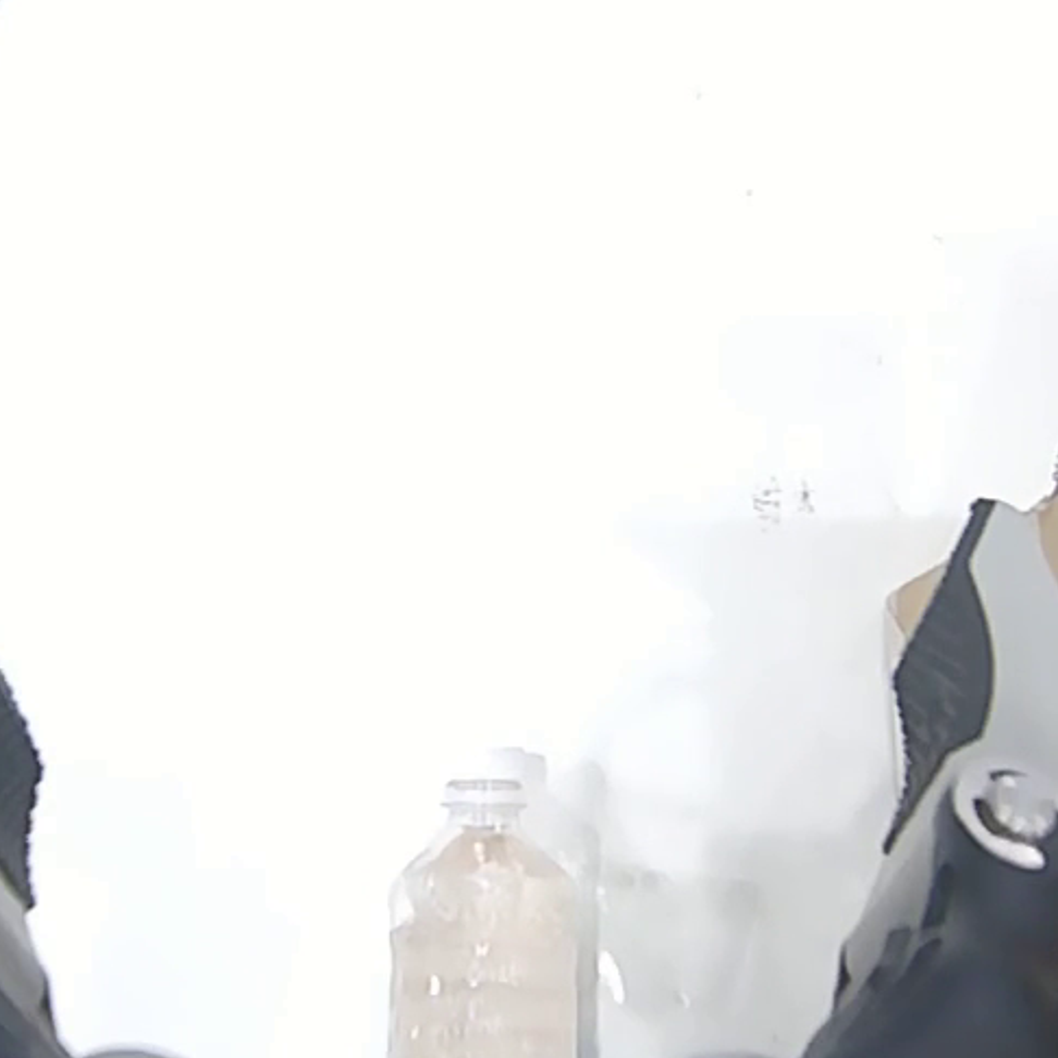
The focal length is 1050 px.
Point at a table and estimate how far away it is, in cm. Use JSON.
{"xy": [388, 214], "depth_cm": 48.0}
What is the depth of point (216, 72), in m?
0.513
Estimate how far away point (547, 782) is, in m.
0.406
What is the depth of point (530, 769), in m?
0.406
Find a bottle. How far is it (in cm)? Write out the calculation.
Pixel: (490, 961)
Endpoints: (390, 945), (593, 945)
Span in pixels = 593 - 390 = 203 px
Real span ≈ 7.4 cm
Depth = focal length · real span / span in pixels = 1050 · 7.4 / 203 = 38.3 cm
